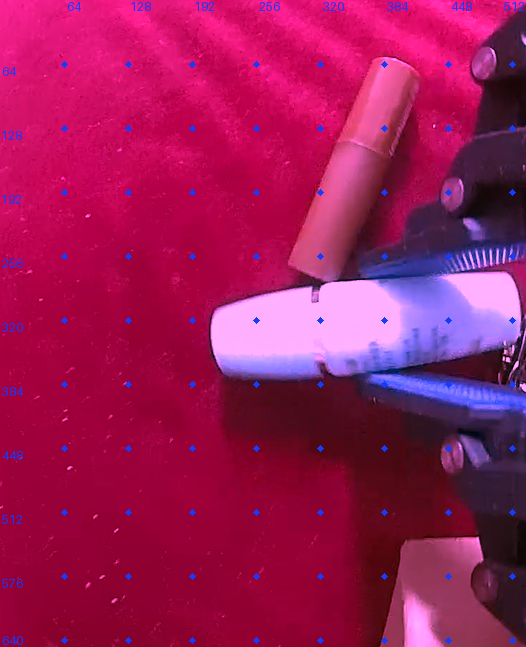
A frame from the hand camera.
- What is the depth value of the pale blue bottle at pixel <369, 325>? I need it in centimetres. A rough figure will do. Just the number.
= 11
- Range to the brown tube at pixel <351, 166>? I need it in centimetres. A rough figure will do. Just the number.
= 12
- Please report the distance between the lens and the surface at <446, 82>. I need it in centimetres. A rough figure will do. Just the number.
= 12
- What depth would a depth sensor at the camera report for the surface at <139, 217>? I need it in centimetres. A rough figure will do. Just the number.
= 15
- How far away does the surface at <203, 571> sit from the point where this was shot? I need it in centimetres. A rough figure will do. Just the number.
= 15
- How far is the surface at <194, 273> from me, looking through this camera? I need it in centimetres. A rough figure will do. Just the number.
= 15
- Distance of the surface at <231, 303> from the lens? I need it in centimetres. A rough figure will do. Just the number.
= 14
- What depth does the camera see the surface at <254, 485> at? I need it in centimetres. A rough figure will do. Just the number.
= 15
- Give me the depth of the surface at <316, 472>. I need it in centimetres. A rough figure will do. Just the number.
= 14
